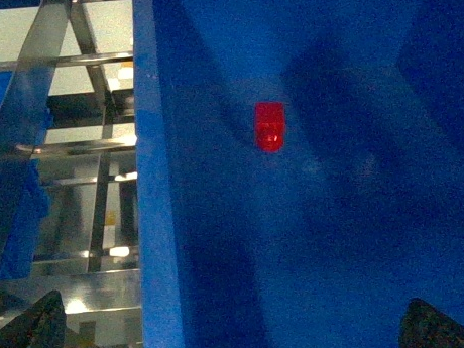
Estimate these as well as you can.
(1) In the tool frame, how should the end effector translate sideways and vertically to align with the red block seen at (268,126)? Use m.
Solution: 0.068 right, 0.071 down
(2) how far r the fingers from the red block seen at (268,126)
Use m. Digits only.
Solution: 0.380
